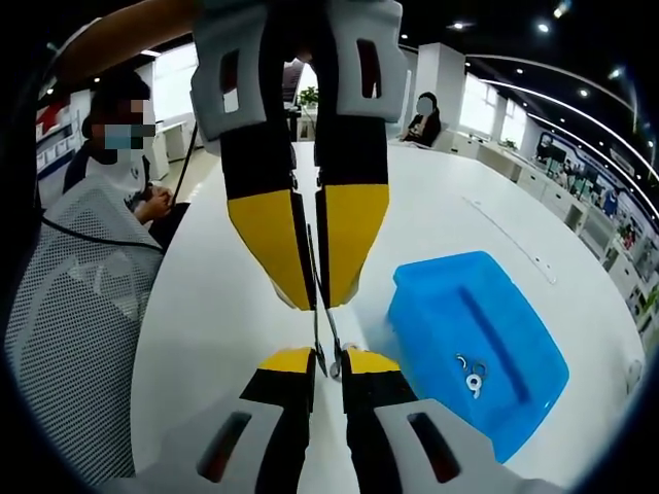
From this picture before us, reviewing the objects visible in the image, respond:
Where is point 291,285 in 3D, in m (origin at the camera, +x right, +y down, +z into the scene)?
(-0.014, 0.012, 0.075)

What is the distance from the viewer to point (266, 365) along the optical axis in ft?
0.264

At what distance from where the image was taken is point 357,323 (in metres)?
0.182

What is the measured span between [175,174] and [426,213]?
3.596m

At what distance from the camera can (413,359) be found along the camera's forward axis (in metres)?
0.146

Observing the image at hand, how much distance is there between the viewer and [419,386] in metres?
0.136

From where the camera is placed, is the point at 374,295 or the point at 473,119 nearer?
the point at 374,295

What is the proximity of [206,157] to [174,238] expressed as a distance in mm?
3835

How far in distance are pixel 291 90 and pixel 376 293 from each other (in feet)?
2.760

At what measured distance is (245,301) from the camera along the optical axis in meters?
0.191

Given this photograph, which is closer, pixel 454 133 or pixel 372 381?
pixel 372 381

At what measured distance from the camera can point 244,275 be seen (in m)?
0.216

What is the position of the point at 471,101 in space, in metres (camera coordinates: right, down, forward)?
(3.091, -3.354, 3.223)

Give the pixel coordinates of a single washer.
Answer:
(336,371)

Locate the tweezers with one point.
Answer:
[317, 298]

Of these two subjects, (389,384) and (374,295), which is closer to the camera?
(389,384)

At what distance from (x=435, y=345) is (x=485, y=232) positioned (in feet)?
1.016

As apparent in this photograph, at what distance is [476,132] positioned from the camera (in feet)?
12.183

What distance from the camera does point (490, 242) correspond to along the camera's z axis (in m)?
0.299
